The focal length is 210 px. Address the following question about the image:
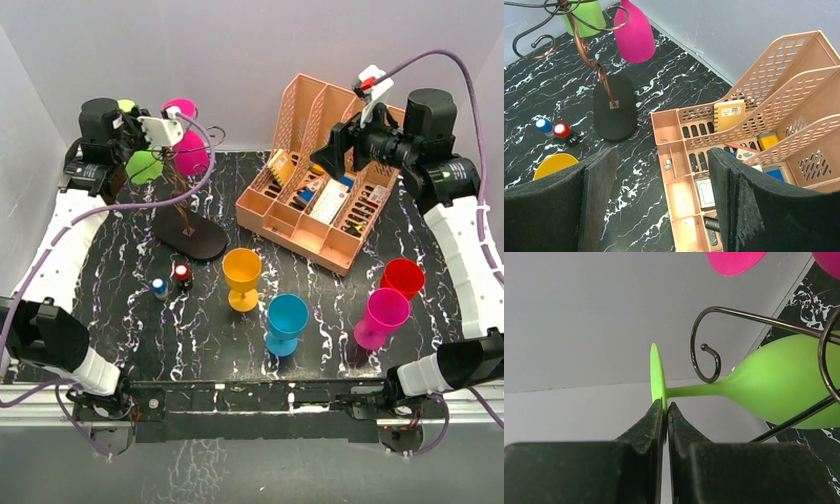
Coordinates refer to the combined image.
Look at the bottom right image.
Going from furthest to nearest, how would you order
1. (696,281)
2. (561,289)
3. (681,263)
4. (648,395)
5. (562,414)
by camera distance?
1. (648,395)
2. (562,414)
3. (696,281)
4. (681,263)
5. (561,289)

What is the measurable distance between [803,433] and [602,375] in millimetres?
477

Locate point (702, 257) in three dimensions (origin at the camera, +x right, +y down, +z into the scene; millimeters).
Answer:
(55, -219, 384)

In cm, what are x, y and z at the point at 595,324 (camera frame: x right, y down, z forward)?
(-15.6, -10.7, 42.3)

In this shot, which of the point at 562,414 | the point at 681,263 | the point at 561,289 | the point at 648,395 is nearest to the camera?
the point at 561,289

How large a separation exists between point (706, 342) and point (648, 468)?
514 mm

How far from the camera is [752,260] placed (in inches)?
4.13

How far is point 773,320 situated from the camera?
11.7 centimetres

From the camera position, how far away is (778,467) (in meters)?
0.031

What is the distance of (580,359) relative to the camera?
1.544ft

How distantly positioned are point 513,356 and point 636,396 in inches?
10.87

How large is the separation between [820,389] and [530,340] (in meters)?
0.466

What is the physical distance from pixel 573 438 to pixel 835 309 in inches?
21.99

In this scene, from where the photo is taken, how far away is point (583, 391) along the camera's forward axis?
1.694 ft

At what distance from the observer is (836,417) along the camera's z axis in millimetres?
146

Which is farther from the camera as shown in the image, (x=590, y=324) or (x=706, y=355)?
(x=706, y=355)

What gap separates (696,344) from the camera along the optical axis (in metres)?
0.539

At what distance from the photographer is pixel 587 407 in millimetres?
488

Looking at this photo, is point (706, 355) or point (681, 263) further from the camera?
point (706, 355)

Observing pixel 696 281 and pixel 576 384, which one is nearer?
pixel 696 281

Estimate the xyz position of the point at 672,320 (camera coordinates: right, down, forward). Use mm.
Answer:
(0, -126, 468)

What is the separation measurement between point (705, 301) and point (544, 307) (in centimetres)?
31.3

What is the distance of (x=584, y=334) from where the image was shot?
1.411 feet
